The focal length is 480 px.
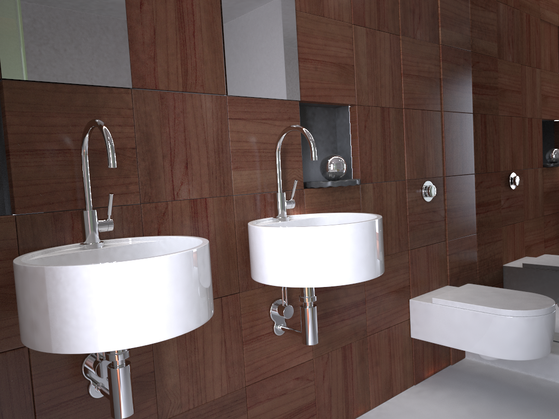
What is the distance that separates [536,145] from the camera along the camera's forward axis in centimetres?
232

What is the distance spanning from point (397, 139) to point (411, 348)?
957 millimetres

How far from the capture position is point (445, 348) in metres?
2.41

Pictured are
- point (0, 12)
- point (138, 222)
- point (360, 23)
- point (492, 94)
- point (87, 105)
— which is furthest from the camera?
point (492, 94)

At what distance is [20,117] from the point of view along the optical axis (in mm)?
1149

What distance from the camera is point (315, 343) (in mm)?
1552

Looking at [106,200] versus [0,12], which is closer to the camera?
[0,12]

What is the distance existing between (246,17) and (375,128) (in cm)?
74

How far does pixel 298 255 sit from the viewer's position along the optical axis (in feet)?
4.31

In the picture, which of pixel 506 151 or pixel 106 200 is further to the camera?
pixel 506 151

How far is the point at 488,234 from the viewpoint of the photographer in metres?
2.54

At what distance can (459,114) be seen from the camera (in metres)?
2.45

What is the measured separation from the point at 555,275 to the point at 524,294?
0.35 m

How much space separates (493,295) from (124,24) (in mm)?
1783

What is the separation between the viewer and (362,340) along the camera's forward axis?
1993mm

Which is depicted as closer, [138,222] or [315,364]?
[138,222]

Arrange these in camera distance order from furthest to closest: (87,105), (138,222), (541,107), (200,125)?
(541,107), (200,125), (138,222), (87,105)

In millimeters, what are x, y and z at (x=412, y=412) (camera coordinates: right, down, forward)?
(550, 839, 2003)

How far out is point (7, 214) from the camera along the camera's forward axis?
122 centimetres

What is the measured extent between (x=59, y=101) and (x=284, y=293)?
3.10 ft

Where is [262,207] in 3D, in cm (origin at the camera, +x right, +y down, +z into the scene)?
(-6, -1, 164)

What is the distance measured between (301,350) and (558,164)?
4.92 ft

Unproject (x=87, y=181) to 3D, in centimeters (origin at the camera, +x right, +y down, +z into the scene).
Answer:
(-48, -7, 120)
